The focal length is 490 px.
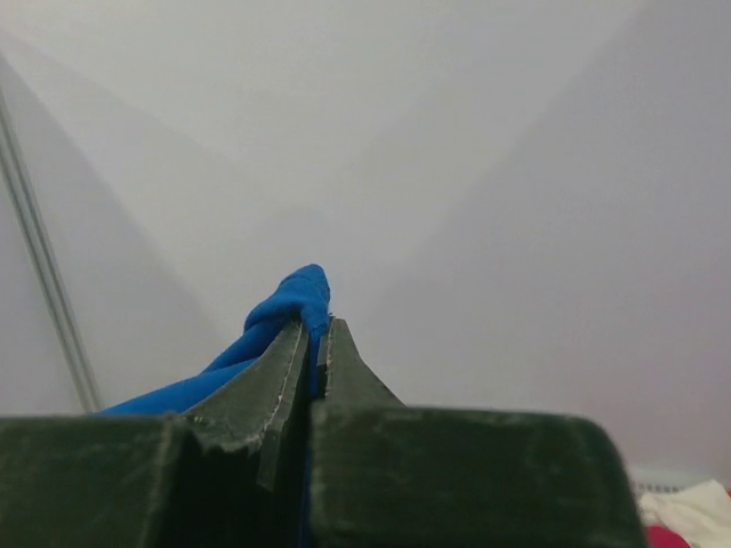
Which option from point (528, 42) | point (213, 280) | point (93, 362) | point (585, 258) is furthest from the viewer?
point (93, 362)

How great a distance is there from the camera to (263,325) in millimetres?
143

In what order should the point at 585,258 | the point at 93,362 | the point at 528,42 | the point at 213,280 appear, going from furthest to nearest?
the point at 93,362 → the point at 213,280 → the point at 585,258 → the point at 528,42

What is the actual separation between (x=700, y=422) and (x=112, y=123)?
0.982m

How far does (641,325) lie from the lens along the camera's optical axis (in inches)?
26.19

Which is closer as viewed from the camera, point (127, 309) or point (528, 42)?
point (528, 42)

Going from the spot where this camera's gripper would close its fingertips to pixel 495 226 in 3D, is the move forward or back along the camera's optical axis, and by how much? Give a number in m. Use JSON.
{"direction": "forward", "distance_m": 0.521}

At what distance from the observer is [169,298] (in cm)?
87.5

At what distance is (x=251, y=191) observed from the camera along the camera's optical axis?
0.752 metres

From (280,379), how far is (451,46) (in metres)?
0.605

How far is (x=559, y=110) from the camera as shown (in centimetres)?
59.9

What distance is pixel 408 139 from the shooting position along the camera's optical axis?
26.00 inches

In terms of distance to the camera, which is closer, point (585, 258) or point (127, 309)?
point (585, 258)

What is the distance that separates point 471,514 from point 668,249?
696 mm

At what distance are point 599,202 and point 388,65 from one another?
1.033 ft

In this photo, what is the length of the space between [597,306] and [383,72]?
16.49 inches

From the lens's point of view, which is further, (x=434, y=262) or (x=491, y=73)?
(x=434, y=262)

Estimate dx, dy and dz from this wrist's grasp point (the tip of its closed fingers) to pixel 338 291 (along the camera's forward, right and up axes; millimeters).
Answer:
(623, -27, -11)

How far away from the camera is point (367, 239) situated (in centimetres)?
72.7

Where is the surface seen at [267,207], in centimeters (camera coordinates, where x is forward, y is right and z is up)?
(75.3, -15.3, 10.4)

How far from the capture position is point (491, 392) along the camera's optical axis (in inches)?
29.83

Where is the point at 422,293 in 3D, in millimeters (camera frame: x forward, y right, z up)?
(734, 82, -29)

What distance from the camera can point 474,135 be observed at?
63.6 cm

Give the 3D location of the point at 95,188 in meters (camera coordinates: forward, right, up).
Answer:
(0.835, -0.482, 0.152)

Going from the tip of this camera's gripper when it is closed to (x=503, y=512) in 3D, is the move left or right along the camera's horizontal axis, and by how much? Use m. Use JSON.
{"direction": "right", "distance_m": 0.026}

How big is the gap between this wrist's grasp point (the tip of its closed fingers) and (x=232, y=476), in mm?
100

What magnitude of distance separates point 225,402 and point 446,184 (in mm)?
617
